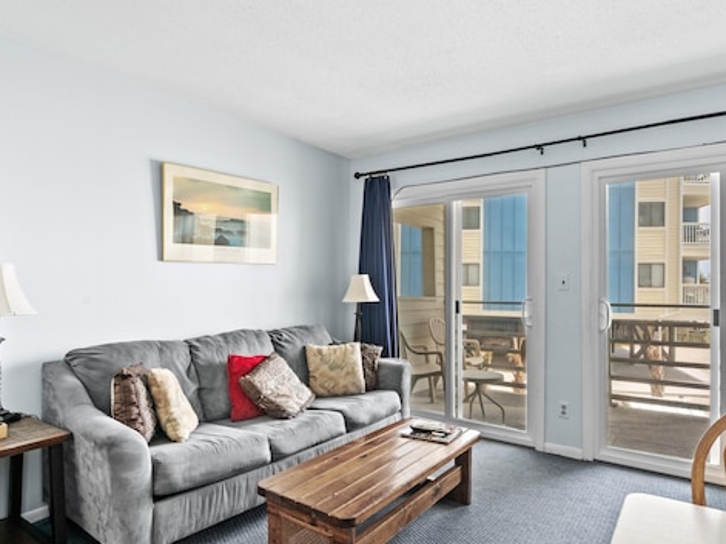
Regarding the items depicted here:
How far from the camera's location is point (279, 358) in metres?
3.34

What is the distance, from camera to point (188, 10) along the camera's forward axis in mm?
2346

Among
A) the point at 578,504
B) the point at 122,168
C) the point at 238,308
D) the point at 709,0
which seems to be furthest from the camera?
the point at 238,308

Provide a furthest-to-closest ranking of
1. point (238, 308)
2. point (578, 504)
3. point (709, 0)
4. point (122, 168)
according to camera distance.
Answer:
point (238, 308) → point (122, 168) → point (578, 504) → point (709, 0)

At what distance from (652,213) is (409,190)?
2005 millimetres

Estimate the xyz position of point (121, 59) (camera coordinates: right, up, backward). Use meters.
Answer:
(-1.36, 1.21, -2.89)

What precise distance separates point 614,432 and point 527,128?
95.4 inches

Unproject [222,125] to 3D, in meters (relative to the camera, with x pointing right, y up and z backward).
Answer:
(-1.03, 1.08, -3.68)

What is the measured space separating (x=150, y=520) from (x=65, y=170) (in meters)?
1.97

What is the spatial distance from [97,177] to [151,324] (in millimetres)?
953

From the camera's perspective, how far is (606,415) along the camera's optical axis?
3291mm

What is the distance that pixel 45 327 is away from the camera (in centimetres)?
275

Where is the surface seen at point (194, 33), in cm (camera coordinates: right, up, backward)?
(-84, 121, -255)

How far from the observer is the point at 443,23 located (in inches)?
93.2

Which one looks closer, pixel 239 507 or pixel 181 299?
pixel 239 507

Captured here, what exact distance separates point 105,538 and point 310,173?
3134 millimetres

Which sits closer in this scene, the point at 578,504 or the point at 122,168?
the point at 578,504

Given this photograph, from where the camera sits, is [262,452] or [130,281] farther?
[130,281]

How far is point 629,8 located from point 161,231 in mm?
2964

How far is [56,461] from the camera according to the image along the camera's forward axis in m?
2.18

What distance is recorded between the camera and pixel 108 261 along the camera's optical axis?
9.96ft

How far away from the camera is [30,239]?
8.90 ft

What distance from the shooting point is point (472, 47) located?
2581 millimetres
